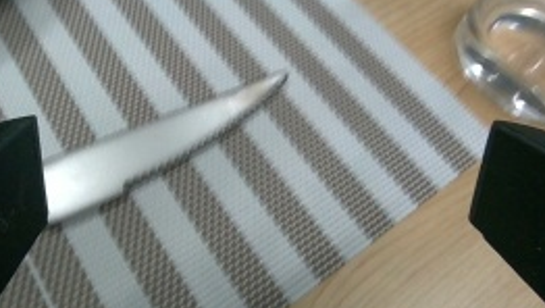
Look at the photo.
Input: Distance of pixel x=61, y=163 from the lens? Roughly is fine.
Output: 13 cm
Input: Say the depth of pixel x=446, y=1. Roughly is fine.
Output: 22 cm
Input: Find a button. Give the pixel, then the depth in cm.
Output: I don't see a button.
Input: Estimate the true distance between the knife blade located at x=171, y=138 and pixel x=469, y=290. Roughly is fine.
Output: 11 cm
